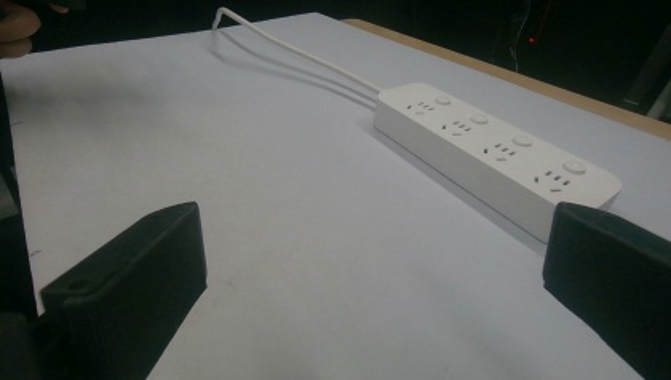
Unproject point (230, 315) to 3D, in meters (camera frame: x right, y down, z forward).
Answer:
(-0.055, 0.066, 0.183)

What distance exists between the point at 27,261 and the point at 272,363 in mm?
170

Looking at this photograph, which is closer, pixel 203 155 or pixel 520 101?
pixel 203 155

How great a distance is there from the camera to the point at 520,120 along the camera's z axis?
363 mm

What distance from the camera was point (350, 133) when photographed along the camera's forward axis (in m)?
0.332

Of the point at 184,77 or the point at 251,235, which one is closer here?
the point at 251,235

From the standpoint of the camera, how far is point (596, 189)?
0.225 meters

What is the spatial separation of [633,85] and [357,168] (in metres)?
1.747

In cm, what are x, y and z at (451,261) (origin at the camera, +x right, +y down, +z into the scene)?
(7.2, 4.4, 21.7)

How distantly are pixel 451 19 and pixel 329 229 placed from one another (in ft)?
6.095

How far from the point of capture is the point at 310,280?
202mm

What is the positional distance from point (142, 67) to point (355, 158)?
0.328 meters

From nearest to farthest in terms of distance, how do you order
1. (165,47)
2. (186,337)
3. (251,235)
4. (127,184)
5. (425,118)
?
1. (186,337)
2. (251,235)
3. (127,184)
4. (425,118)
5. (165,47)

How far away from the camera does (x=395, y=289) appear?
0.199 m

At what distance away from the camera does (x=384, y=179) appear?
0.914 feet

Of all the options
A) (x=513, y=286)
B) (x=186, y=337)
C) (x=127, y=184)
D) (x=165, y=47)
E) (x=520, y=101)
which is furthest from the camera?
(x=165, y=47)

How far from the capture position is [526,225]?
23.4cm

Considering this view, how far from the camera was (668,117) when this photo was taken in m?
1.348

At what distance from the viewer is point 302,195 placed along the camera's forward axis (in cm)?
26.1

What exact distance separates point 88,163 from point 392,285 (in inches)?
10.20

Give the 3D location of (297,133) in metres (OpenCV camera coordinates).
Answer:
(-0.035, -0.054, 0.329)

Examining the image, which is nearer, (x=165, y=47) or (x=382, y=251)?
(x=382, y=251)

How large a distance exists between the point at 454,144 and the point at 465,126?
3.1 cm
